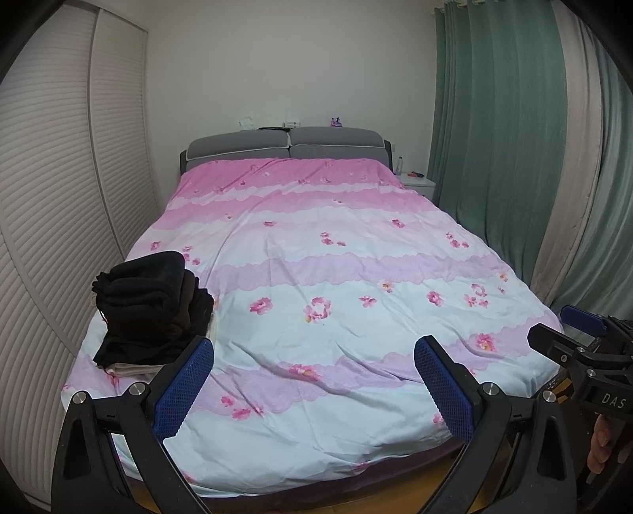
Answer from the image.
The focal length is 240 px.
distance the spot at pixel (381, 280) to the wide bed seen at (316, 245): 26.3 centimetres.
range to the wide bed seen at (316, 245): 87.8 centimetres.
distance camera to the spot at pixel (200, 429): 38.8 centimetres.
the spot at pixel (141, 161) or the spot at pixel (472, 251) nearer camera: The spot at pixel (472, 251).
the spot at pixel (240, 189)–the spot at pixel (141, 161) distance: 125.8 centimetres.
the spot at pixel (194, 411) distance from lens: 42.8 centimetres.
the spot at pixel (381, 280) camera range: 78.0 centimetres.
